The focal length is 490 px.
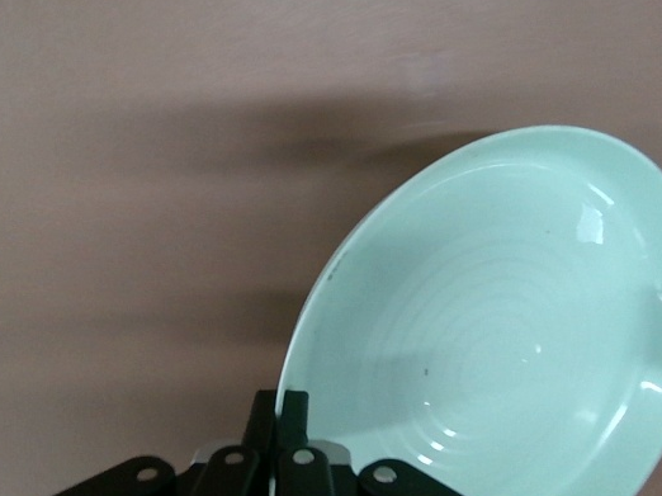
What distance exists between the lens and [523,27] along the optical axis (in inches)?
7.74

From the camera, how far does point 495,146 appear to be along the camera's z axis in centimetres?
14.8

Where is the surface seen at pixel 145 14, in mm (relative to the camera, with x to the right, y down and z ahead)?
(-77, -97, 196)

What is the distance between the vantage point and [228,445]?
0.123m

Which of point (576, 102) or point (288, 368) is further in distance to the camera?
point (576, 102)

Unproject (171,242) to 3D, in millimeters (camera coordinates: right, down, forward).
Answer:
(-76, -2, 231)

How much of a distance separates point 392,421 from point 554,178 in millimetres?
101

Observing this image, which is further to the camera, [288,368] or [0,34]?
[0,34]

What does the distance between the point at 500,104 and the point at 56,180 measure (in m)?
0.201

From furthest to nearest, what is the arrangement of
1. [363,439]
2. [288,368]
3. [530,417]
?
[530,417] > [363,439] > [288,368]

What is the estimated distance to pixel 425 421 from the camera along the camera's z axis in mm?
186

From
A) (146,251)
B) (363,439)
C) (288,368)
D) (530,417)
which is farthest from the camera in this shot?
(146,251)

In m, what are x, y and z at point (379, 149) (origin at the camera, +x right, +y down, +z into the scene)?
(0.021, -0.043, 0.214)

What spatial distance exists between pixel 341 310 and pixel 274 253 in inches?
3.12

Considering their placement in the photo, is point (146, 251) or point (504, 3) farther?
point (146, 251)

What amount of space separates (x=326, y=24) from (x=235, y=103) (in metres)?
0.050

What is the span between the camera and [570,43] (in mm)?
199

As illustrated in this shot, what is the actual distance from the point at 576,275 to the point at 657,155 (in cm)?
7.9

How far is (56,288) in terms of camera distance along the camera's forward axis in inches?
9.47

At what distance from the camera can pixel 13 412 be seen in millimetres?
267

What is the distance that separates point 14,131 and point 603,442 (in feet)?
0.928

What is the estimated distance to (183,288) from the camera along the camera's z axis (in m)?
0.239

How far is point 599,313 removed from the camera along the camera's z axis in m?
0.188
